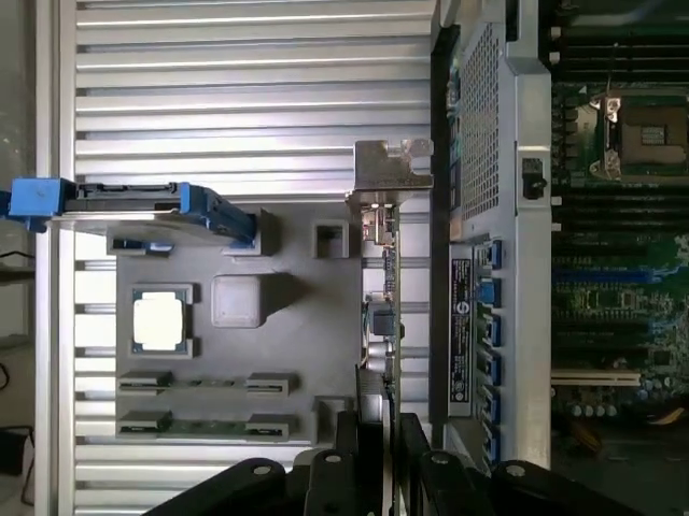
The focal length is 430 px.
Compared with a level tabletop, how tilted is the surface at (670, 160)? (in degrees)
2
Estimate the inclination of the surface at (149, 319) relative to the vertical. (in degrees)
88
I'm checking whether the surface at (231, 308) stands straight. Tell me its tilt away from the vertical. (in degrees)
89
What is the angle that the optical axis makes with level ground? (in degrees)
87
